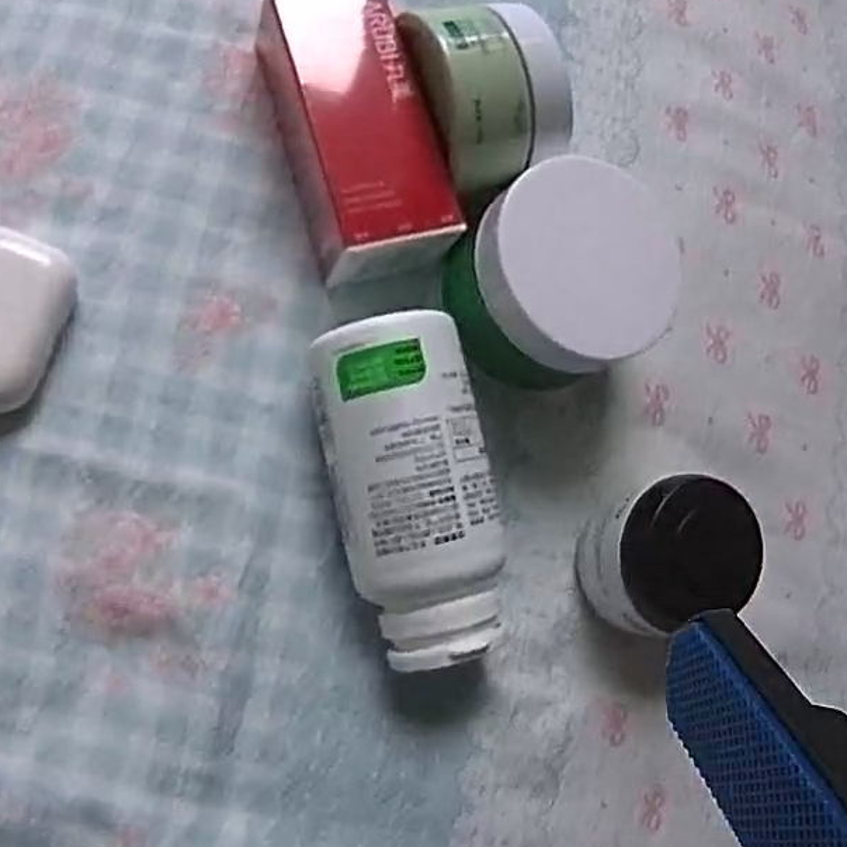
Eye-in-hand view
Query: If I nudge the black-capped jar at pixel (x=676, y=555) away from the white pill bottle at pixel (x=409, y=485), which way does it travel in the photo, right or left?
Result: right
Query: Swiping on a touchscreen showing this image from the white-lidded green jar at pixel (x=568, y=274) straight over to the white pill bottle at pixel (x=409, y=485), would the swipe go right or left?
Result: left
Query: Rotate this image 180 degrees: would the pale green jar at pixel (x=490, y=87) then appear lower than the black-capped jar at pixel (x=676, y=555)?
Result: yes
Query: Viewing this photo on a small screen that starts at the top and scrolls down, which of the pale green jar at pixel (x=490, y=87) or the white-lidded green jar at pixel (x=568, y=274) comes into view last?
Result: the white-lidded green jar
